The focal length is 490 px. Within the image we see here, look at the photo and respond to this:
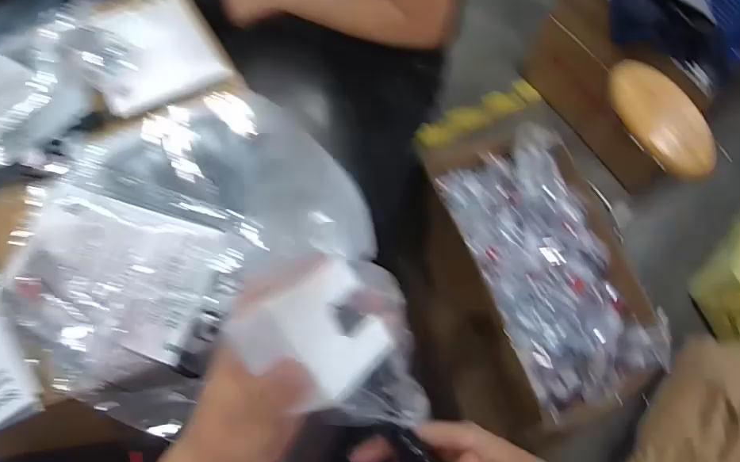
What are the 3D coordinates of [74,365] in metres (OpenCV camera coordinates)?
(-0.254, 0.131, 0.367)

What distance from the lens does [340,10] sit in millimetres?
538

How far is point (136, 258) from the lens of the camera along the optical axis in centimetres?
42.0

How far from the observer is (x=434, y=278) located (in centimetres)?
83.0

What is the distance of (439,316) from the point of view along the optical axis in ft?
2.726

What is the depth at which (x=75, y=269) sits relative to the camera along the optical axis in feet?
1.329

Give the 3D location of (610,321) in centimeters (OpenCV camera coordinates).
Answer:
(44.1, 17.4, 80.2)

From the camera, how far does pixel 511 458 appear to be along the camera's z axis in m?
0.278

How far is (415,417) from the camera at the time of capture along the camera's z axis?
25.9 centimetres

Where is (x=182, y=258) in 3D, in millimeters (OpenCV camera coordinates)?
(-172, 29, 429)

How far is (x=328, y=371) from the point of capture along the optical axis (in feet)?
0.688

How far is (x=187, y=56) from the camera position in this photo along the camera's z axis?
565 millimetres
